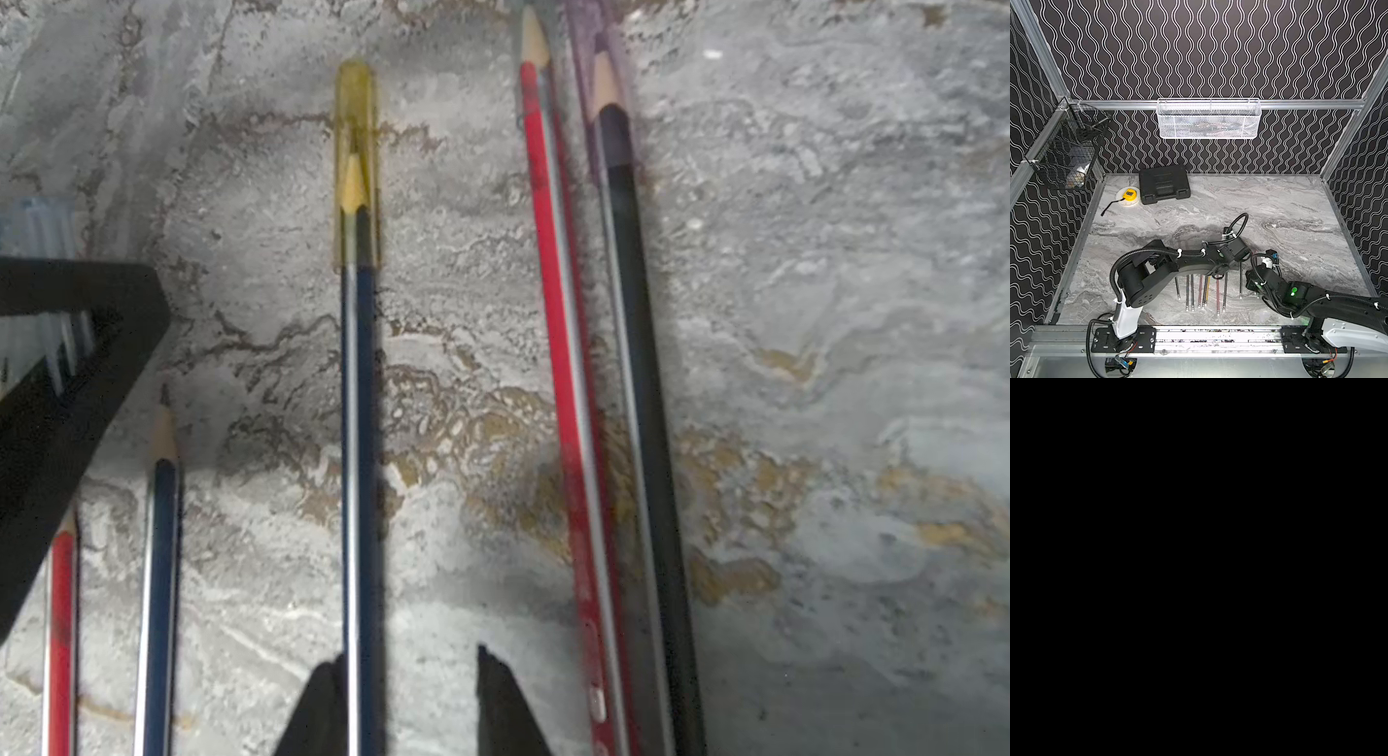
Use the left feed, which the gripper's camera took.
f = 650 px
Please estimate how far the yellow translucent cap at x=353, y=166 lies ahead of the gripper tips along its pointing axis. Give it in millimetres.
The yellow translucent cap at x=353, y=166 lies ahead of the gripper tips, along the gripper axis, by 87 mm.

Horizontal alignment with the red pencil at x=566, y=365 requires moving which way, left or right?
To line up with the red pencil at x=566, y=365, the gripper must shift right.

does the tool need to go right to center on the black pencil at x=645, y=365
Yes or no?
yes

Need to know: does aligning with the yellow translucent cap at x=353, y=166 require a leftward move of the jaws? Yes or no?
yes

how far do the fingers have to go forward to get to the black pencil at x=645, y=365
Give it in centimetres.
Looking down the gripper's axis, the fingertips are behind the black pencil at x=645, y=365 by 3.9 cm.

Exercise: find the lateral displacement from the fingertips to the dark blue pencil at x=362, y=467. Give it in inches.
In the left-right direction, the dark blue pencil at x=362, y=467 is displaced from the claw by 0.5 in left.

